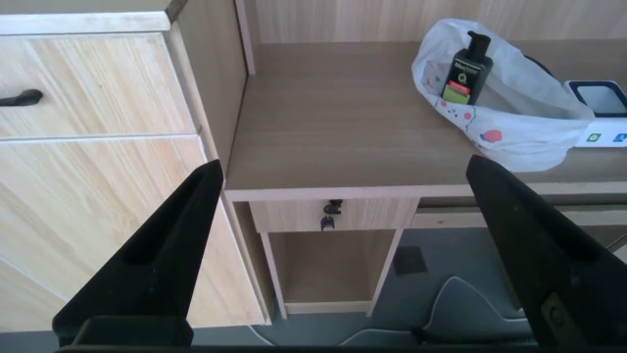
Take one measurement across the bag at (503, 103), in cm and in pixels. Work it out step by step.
Real span ≈ 33.2 cm
Edges: (424, 39), (565, 153)
Span in the image = √((565 - 424)² + (153 - 39)²) = 181 px
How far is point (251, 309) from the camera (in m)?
0.88
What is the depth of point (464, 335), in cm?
102.9
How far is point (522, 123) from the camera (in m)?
0.48
